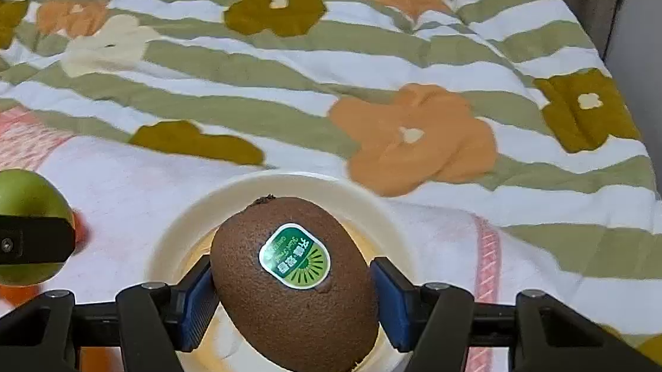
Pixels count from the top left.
Operator: teleop here, will the brown kiwi at [322, 329] fit between the pads at 2 centimeters open?
Robot: No
Operator: What's the distance from my viewpoint to the plate at [224, 359]? (in cm)
Robot: Depth: 27.9 centimeters.
Operator: What's the camera depth reading for the brown kiwi at [322, 329]? (in cm)
Robot: 11.3 centimeters from the camera.
